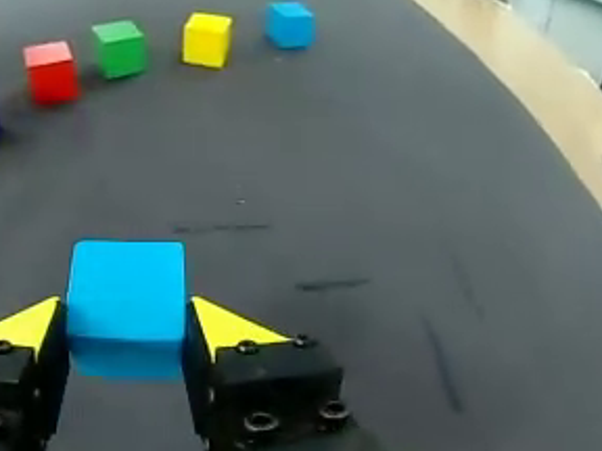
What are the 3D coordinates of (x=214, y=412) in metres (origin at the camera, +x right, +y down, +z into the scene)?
(-0.013, 0.033, 0.072)

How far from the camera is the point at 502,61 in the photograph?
2466mm

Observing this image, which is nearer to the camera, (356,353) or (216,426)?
(216,426)

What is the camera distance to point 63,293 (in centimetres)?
16.5

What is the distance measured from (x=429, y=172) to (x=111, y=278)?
0.22 meters

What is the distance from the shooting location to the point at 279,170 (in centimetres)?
24.9

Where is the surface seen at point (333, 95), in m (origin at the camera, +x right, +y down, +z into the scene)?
(0.027, -0.093, 0.317)

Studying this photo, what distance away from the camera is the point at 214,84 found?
295 millimetres

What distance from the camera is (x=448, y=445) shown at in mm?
164

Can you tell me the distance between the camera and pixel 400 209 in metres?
0.25

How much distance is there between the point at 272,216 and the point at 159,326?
0.429 ft

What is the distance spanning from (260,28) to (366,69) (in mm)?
107

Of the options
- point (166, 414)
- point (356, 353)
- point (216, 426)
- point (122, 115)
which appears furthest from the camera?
point (122, 115)

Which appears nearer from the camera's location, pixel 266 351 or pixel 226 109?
pixel 266 351

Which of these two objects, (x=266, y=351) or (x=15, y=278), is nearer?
(x=266, y=351)

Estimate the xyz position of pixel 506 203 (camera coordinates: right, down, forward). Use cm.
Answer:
(14.2, -0.8, 27.7)

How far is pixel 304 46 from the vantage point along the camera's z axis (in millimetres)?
362

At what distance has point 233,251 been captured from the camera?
205 millimetres

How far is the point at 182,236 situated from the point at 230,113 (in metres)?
0.11

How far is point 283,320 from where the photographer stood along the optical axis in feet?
0.61

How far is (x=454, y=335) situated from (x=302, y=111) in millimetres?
176

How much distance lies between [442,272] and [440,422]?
8.0cm

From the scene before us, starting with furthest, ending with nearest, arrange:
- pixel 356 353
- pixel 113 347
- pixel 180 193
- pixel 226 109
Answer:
pixel 226 109
pixel 180 193
pixel 356 353
pixel 113 347
